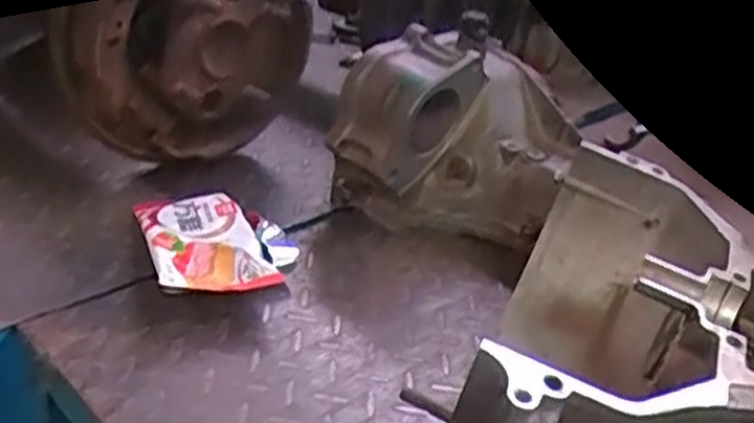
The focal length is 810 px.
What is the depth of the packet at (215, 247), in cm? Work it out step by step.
Edge pixels: (152, 264), (295, 243)
True size ≈ 11.8 cm
Apparent size = √((295 − 152)² + (264 − 243)²) = 145 px
Distance from the camera = focal length × true size ÷ apparent size = 810 × 11.8 ÷ 145 = 65.9 cm
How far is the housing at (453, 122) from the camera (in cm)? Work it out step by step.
Edge pixels: (337, 108), (577, 152)
True size ≈ 22.7 cm
Apparent size = √((577 − 337)² + (152 − 108)²) = 244 px
Distance from the camera = focal length × true size ÷ apparent size = 810 × 22.7 ÷ 244 = 75.4 cm
